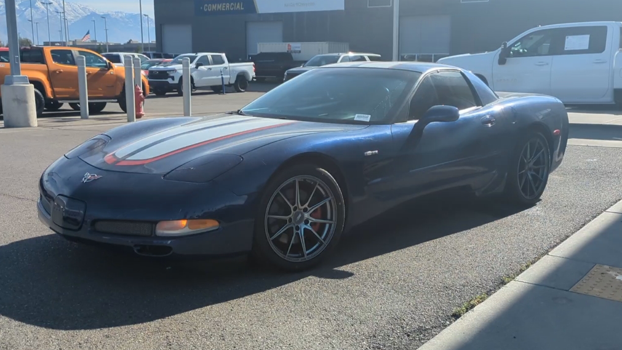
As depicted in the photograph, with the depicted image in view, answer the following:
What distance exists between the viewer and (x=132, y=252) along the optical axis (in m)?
3.69

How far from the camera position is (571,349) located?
303cm

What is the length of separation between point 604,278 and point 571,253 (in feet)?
1.58

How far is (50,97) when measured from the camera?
50.9 feet

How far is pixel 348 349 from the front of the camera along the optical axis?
3068 millimetres

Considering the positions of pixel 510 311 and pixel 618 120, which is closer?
pixel 510 311

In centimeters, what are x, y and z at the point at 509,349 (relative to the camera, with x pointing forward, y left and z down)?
(303, -92, 81)

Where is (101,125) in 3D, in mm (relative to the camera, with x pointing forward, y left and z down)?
(13415, 4154, -976)

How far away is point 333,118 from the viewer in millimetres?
4805

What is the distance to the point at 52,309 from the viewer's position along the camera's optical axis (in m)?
3.51

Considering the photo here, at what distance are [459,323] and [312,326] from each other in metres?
0.75

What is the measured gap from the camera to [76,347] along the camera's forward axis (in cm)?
306

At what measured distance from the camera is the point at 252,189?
3.81 m

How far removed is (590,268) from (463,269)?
81 centimetres

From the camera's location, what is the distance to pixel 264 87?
34359 mm

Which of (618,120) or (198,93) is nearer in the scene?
(618,120)

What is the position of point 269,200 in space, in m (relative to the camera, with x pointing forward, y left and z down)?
(3.90, 0.24, 0.15)

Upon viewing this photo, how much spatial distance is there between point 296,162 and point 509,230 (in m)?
2.06

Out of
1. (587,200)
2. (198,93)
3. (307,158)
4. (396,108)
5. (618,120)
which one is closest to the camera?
(307,158)

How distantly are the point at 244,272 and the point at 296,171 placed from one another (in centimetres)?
71

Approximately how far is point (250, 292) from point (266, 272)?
0.32 meters

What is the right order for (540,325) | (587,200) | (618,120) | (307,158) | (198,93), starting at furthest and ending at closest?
(198,93) → (618,120) → (587,200) → (307,158) → (540,325)

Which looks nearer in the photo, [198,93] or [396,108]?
[396,108]
